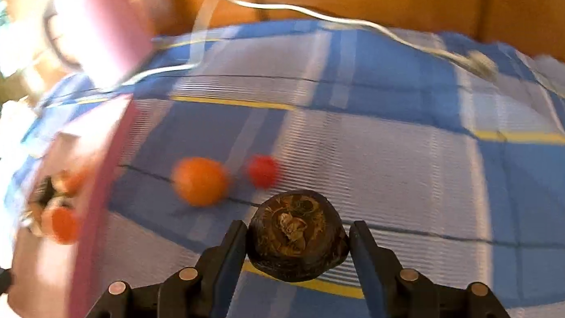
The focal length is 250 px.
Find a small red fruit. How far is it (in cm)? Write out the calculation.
Pixel: (263, 171)
Edge pixels: (246, 169), (280, 174)
Span in the image = √((280 − 246)² + (174 − 169)²) = 34 px
Actual span ≈ 2.5 cm
Depth = focal length × actual span / span in the image = 250 × 2.5 / 34 = 18.4 cm
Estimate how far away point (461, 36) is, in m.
0.305
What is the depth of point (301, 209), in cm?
11.1
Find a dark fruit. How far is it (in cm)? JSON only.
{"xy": [298, 247], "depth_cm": 10.1}
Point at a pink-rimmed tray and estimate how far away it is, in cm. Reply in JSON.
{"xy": [100, 176], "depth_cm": 18.8}
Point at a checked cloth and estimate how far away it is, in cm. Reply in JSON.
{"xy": [385, 139], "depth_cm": 20.3}
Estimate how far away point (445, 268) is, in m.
0.130
